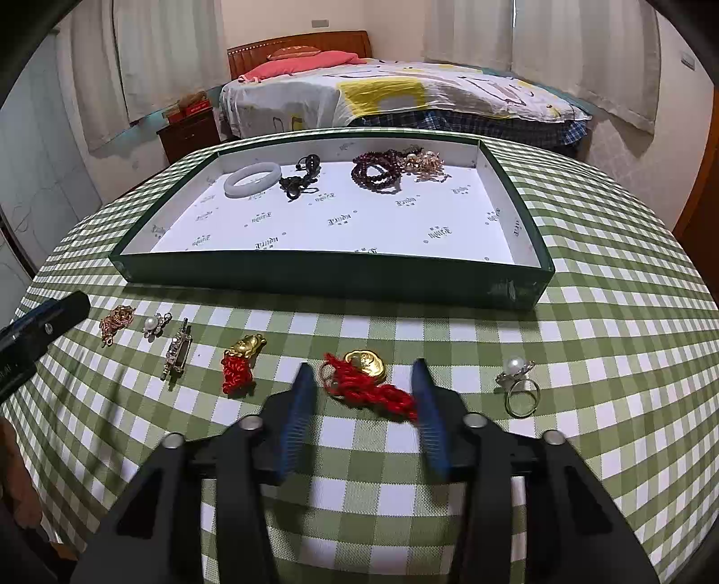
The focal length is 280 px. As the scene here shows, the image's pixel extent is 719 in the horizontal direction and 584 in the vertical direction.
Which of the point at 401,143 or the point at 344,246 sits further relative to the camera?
the point at 401,143

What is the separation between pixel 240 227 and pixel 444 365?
0.20m

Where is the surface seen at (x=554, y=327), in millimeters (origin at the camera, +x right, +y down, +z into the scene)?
(114, 16, 136)

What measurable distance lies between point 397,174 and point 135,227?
259 millimetres

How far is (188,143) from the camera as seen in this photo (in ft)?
4.98

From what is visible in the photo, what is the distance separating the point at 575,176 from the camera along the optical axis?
28.0 cm

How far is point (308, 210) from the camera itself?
0.731ft

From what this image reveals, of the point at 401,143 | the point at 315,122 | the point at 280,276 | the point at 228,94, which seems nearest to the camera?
the point at 280,276

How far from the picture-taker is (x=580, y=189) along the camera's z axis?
25.5cm

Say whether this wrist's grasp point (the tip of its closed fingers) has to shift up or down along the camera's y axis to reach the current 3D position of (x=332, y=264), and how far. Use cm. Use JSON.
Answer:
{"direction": "up", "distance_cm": 5.5}

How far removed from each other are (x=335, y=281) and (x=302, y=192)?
0.463ft

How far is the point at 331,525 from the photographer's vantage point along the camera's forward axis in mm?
84

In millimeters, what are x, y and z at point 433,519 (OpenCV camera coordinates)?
(28, 89, 83)

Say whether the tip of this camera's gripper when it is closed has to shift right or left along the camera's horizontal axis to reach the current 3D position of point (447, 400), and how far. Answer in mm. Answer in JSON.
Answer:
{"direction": "right", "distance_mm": 28}

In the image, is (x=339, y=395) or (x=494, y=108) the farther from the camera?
(x=494, y=108)

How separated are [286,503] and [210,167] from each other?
36.0 cm

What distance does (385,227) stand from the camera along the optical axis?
0.20 metres

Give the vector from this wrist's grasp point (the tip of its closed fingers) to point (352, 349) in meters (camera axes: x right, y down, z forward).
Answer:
(-0.007, -0.012, 0.009)

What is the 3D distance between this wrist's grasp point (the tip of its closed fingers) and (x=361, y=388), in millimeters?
14

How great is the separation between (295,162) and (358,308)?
23.2cm

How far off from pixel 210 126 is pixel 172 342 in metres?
2.20

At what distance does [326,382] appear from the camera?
5.02 inches

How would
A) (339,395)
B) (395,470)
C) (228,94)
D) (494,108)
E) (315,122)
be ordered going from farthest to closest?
(228,94), (494,108), (315,122), (339,395), (395,470)

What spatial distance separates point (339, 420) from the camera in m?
0.12

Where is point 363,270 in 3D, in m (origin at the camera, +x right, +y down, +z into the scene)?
(0.000, -0.015, 0.137)

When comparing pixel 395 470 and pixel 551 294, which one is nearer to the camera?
pixel 395 470

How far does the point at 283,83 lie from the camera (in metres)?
0.60
